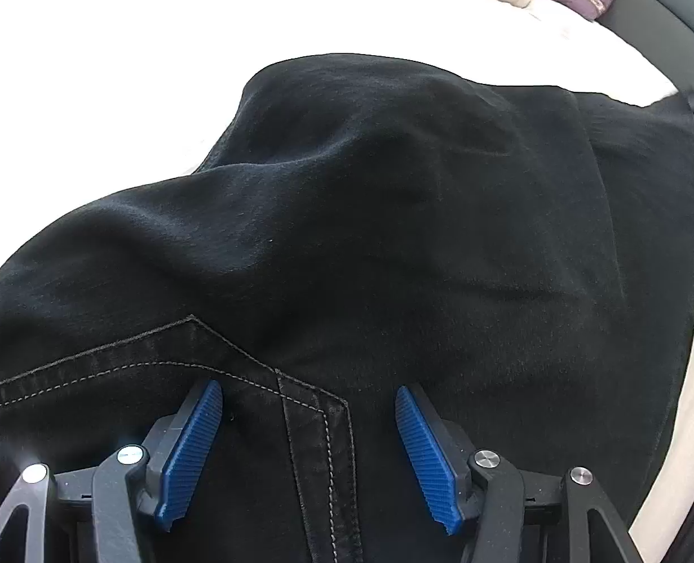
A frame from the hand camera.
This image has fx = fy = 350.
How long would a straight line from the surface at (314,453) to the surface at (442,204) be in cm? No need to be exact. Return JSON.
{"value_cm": 10}
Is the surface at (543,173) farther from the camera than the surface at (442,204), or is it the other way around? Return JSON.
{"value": "surface at (543,173)"}
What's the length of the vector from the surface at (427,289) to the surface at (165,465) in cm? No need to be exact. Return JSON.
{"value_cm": 10}
